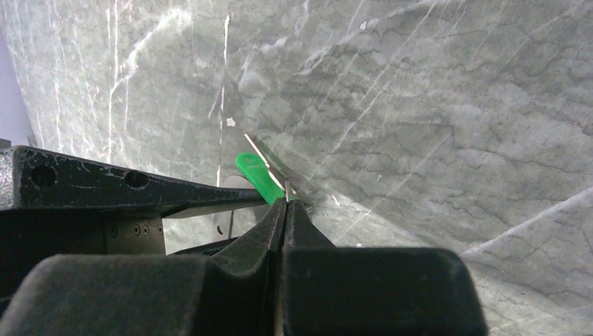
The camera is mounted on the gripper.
The spot at pixel (x=155, y=15) is at a depth of 8.3 inches.
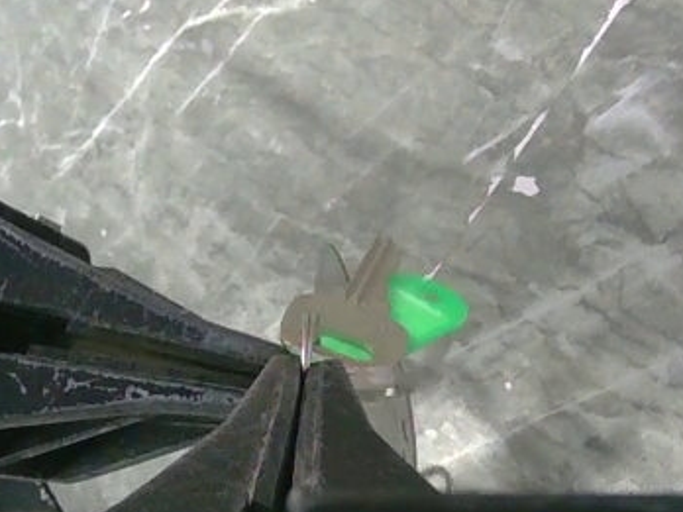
The spot at pixel (x=30, y=157) is at a depth of 16.9 inches.
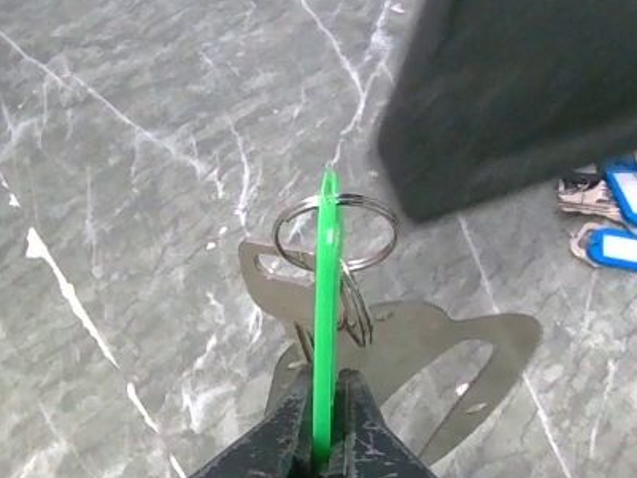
The spot at pixel (x=35, y=313) is at a depth of 13.3 inches.
